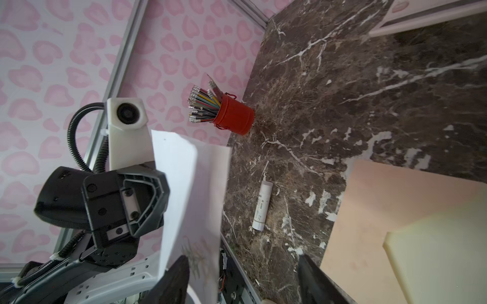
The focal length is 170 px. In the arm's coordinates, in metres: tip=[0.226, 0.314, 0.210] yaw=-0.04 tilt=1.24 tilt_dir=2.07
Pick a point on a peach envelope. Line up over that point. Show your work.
Peach envelope: at (382, 205)
Spot straight below the gripper: (388, 247)
Error right in the picture ~ 0.007 m, ignoring height (the point only appears left of the landing spot because of the viewpoint)
Error up in the picture ~ 0.042 m
Picture right, in the arm's axes = (cos(yaw), sin(yaw)) = (cos(-0.04), sin(-0.04)) = (0.999, -0.040)
Picture up, in the arm's axes = (-sin(yaw), cos(yaw)) = (0.040, 0.999)
Move = error right * picture right + error up * picture up = 0.007 * (0.999, -0.040) + 0.042 * (0.040, 0.999) = (0.009, 0.042) m
Goal = tip + move = (0.226, 0.314) + (0.009, 0.042) = (0.235, 0.356) m
Distance to move = sqrt(0.009**2 + 0.042**2) = 0.043 m
Already lined up (within 0.02 m)? 0.043 >= 0.02, so no
